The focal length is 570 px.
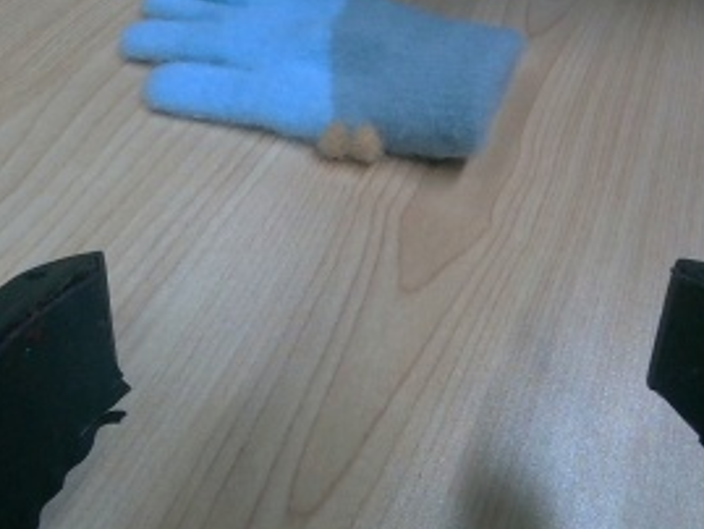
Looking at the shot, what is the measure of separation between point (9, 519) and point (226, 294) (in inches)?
2.99

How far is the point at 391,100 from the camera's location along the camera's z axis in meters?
0.16

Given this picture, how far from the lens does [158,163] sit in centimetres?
16.1

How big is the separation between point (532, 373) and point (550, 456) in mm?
19

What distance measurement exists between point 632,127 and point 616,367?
9.2 cm

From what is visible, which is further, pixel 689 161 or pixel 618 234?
pixel 689 161

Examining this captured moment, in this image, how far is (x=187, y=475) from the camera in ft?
0.36

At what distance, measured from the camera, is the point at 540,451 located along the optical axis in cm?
12.0

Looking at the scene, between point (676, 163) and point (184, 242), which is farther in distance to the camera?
point (676, 163)

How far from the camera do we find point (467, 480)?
11.5 cm

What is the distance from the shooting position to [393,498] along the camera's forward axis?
0.11 m

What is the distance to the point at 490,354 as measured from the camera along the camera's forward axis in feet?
0.44

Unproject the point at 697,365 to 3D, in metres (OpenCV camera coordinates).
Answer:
(0.048, 0.014, 0.081)

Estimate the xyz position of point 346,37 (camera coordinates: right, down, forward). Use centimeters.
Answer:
(-0.2, -7.2, 18.1)

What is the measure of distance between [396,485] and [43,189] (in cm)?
12.0

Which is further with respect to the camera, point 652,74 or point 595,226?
point 652,74

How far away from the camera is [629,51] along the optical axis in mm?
214

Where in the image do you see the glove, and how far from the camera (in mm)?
(325, 56), 177 mm
